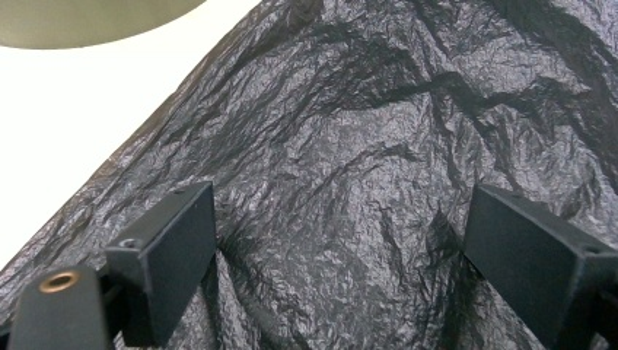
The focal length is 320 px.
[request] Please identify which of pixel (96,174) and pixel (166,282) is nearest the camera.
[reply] pixel (166,282)
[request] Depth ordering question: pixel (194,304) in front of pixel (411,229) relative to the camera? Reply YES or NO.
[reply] YES
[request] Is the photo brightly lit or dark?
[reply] The photo is brightly lit, with shiny highlights and an almost pure white area on the left.
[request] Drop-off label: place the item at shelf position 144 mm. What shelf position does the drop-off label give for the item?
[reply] The label gives a shelf position of 144 mm.
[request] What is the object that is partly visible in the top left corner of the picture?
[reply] It is the curved edge of a dull olive-green or tan object that is mostly out of view.
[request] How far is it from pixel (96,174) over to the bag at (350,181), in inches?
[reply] approximately 3.8 inches
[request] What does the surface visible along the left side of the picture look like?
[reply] Plain, bright white
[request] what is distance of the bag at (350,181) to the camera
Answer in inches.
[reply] approximately 5.0 inches
